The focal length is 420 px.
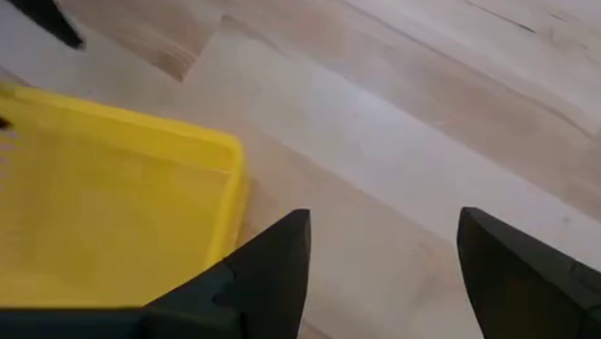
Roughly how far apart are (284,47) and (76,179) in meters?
0.13

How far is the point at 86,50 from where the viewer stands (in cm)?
24.2

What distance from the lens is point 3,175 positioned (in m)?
0.24

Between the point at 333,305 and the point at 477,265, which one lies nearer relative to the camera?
the point at 477,265

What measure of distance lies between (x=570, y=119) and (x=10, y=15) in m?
0.31

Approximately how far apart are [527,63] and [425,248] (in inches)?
4.02

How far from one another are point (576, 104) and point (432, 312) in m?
0.12

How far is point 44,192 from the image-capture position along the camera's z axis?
0.24 meters

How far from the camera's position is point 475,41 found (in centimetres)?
19.6

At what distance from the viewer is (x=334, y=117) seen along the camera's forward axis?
0.21m

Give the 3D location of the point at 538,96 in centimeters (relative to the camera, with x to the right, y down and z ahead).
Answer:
(11.4, -3.5, 18.8)

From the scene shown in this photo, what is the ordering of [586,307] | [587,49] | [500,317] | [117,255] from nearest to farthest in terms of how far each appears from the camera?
[586,307] < [500,317] < [587,49] < [117,255]

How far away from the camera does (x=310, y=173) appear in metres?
0.21

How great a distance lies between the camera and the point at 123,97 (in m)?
0.23

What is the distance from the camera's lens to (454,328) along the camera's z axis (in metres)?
0.19

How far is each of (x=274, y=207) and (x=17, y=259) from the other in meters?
0.14

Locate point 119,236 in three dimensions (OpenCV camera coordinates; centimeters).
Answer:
(-9.2, 3.4, 22.7)

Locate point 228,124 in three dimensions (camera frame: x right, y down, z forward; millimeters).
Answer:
(-36, -23, 221)

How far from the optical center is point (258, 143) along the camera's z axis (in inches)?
8.51

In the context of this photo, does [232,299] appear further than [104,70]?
No

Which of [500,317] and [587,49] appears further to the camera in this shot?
[587,49]

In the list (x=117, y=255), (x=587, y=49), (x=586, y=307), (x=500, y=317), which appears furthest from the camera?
(x=117, y=255)

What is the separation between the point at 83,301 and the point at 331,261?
0.425 feet
